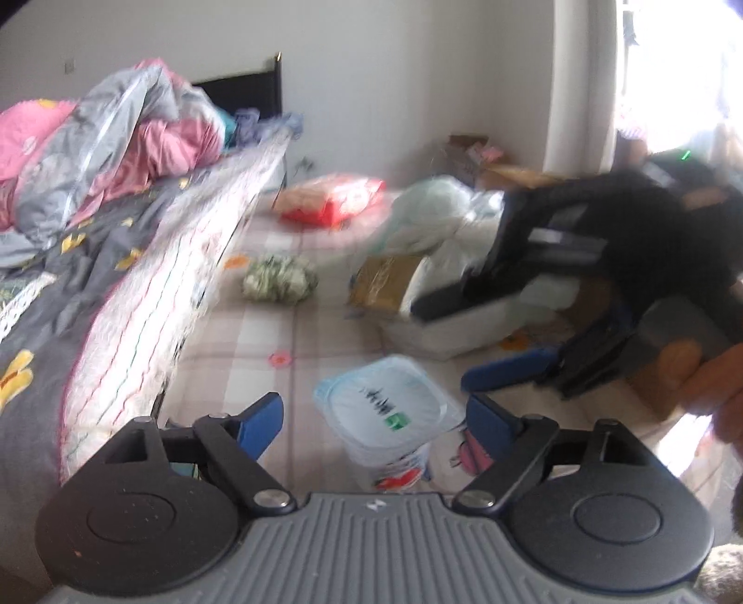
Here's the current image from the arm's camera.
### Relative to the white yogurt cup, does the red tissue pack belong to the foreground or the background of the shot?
the background

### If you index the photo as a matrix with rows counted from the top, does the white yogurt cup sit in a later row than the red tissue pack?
yes

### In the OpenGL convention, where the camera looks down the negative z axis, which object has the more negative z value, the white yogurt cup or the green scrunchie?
the green scrunchie

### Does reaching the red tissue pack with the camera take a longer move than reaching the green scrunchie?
yes

